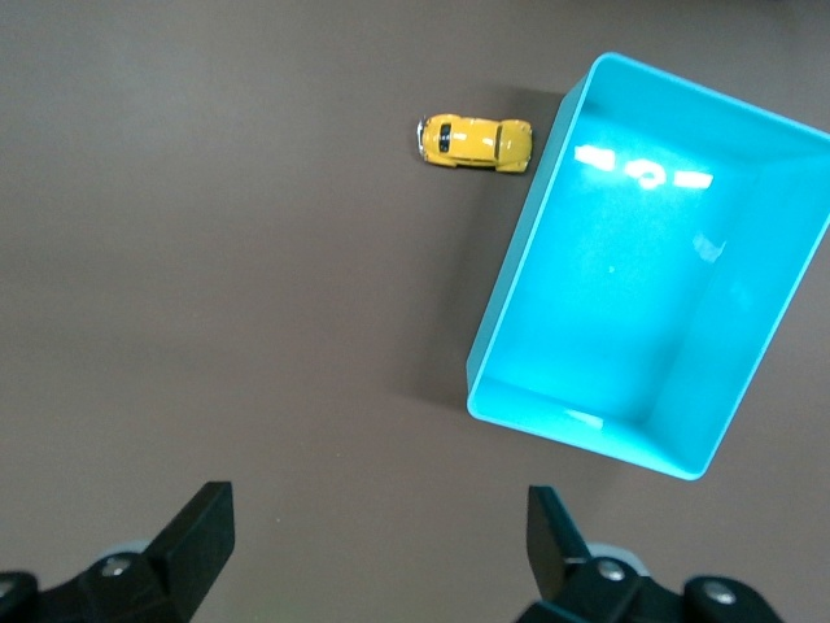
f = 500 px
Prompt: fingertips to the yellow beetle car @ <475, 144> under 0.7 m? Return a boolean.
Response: True

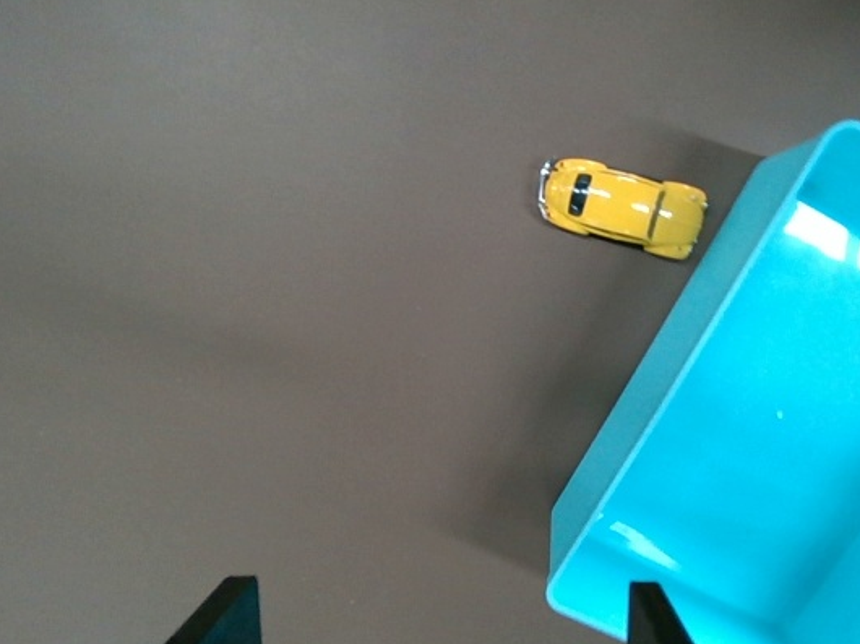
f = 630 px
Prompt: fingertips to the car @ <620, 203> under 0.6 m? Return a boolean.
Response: True

